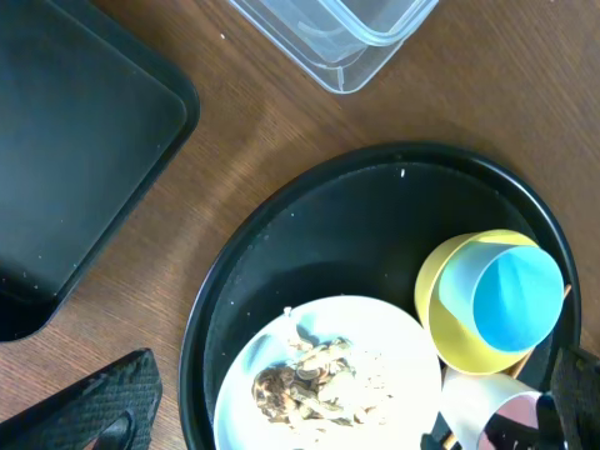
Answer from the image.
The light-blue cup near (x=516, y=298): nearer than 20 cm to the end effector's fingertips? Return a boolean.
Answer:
False
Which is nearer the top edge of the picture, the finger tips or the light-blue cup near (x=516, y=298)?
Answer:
The light-blue cup near (x=516, y=298).
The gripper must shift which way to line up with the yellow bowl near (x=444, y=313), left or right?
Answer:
Right.
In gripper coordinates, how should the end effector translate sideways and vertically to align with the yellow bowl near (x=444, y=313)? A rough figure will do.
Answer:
7 cm to the right, then 13 cm down.
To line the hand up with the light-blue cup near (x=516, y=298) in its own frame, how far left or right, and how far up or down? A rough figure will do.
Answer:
12 cm to the right, then 12 cm down.
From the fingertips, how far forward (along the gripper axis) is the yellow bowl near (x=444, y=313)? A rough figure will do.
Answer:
Approx. 19 cm.
